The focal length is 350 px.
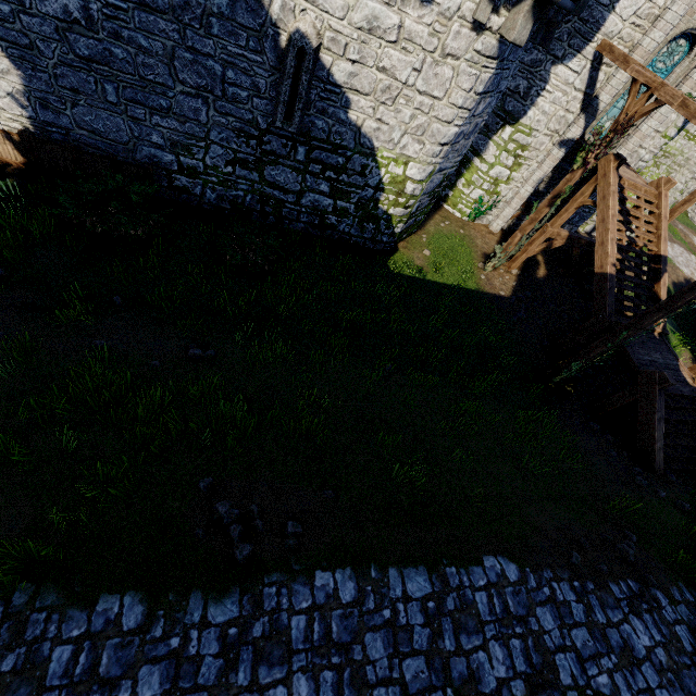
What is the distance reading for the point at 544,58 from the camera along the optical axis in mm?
13203

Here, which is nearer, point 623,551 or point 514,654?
point 514,654

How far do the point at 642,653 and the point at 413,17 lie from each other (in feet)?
43.7

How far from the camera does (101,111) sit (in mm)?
9281

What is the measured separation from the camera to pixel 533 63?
13461mm

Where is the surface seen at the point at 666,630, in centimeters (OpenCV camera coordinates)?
(541, 480, 591)

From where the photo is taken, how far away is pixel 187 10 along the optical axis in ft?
25.7

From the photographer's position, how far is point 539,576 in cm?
582

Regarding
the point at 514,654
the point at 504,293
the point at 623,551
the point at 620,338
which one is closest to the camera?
the point at 514,654

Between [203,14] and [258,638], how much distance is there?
475 inches

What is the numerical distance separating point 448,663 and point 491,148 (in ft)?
59.0

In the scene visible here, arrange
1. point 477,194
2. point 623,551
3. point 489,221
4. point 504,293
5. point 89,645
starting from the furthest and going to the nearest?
1. point 489,221
2. point 477,194
3. point 504,293
4. point 623,551
5. point 89,645

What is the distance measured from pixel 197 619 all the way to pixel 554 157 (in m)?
19.4

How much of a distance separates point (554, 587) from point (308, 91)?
1223 centimetres

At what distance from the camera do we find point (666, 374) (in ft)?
34.6

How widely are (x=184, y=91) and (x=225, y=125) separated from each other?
1.18 metres

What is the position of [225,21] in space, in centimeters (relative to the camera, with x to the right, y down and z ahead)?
(-282, -754, 803)

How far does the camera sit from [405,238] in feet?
49.8

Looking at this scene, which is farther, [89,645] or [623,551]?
[623,551]

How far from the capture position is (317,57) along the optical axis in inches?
343

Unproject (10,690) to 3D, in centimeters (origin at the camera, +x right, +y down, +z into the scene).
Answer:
(-382, 387, 394)

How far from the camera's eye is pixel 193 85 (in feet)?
29.5

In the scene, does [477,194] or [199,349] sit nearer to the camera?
[199,349]
